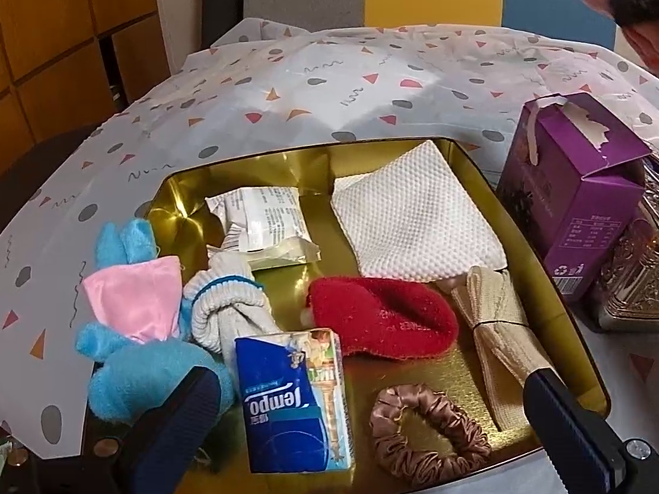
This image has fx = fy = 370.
> If a crop mistakenly cut the beige cloth @ (487, 301) out of the photo, which half was kept, right or left?
Left
> Suppose the image is cut in two down the middle and only the right piece is saved. Is the beige cloth @ (487, 301) in the saved piece?
Yes
